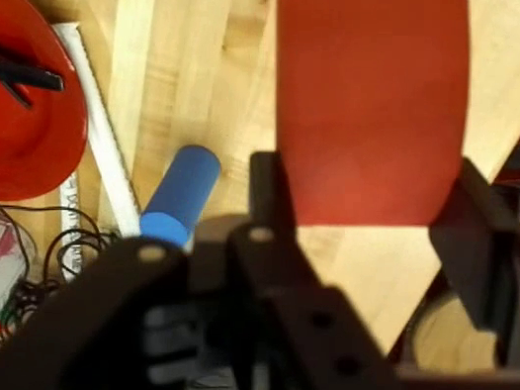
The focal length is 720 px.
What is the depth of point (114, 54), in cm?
53.9
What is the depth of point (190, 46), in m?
0.52
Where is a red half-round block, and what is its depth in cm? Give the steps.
Location: (373, 63)
Edges: (277, 61), (468, 61)
Apparent span = 468 - 277 = 191 px
True span ~ 3.9 cm
Distance = focal length * true span / apparent span = 720 * 3.9 / 191 = 14.7 cm
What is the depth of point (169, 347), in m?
0.11
